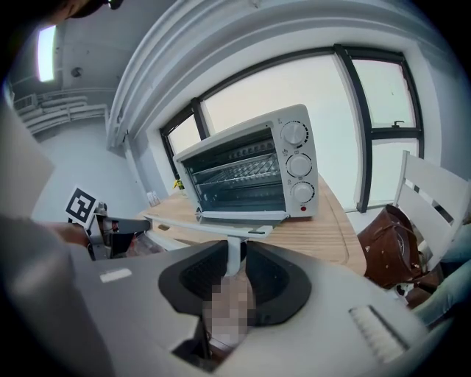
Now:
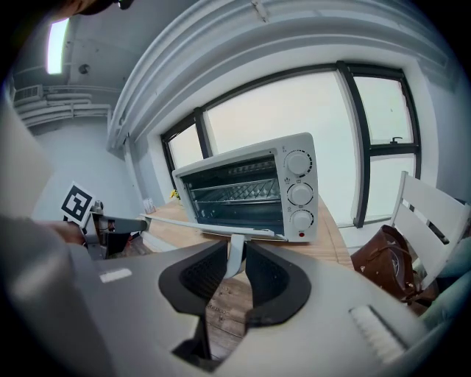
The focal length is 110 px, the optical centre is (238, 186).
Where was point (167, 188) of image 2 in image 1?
[170, 181]
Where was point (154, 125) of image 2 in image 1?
[153, 119]
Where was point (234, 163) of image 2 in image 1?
[232, 141]
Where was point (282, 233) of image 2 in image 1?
[283, 209]
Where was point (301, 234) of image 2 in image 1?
[303, 208]
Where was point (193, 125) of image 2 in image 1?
[192, 116]
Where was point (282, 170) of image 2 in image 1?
[280, 142]
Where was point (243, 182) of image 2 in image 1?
[243, 159]
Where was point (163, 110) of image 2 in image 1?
[160, 104]
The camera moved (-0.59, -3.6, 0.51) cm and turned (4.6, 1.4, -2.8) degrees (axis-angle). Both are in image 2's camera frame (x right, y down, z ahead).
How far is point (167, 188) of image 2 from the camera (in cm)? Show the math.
Match in image 1: (170, 181)
Lens distortion: too large to triangulate
Depth ≈ 167.9 cm
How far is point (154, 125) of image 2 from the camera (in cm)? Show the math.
Match in image 1: (153, 119)
Lens distortion: too large to triangulate
Depth ≈ 124.6 cm
